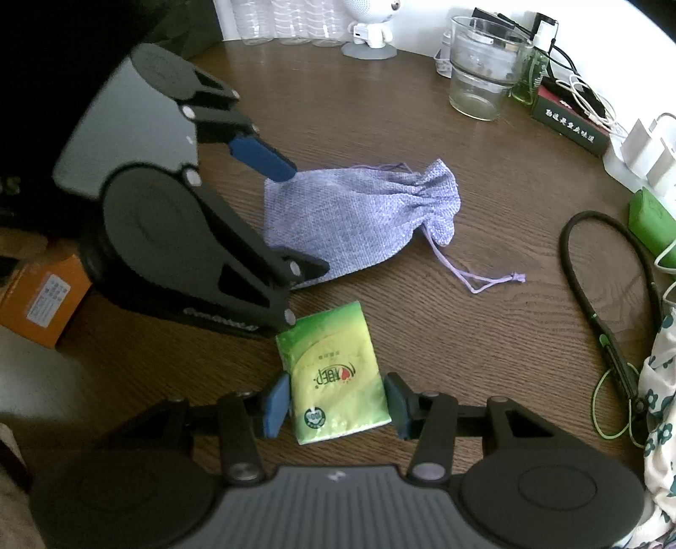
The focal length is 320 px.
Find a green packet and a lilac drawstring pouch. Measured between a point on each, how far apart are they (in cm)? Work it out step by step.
Green packet: at (327, 353), depth ≈ 14.4 cm
Lilac drawstring pouch: at (353, 218), depth ≈ 18.0 cm
Offset in the image plane ≈ 7.5 cm
Depth offset = 18.0 − 14.4 = 3.6 cm
Straight-line distance = √(offset in the image plane² + depth offset²) = √(7.5² + 3.6²) = 8.3 cm
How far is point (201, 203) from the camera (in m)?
0.10
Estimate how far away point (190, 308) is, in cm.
9.0
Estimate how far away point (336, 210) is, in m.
0.18
